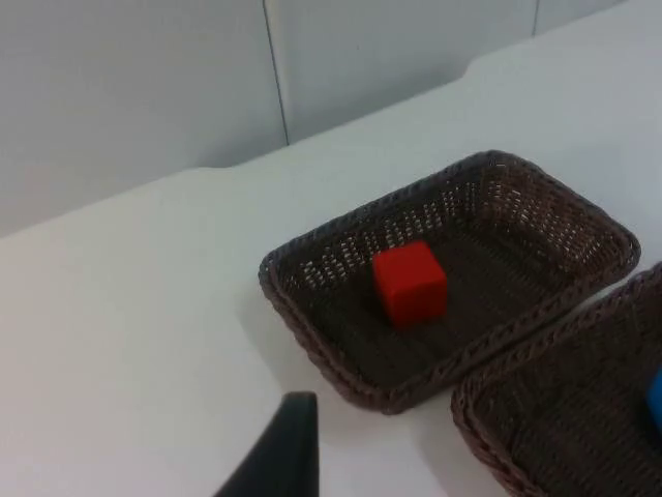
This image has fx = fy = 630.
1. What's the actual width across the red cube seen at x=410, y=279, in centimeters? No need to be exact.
6
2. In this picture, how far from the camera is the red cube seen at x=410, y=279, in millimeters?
532
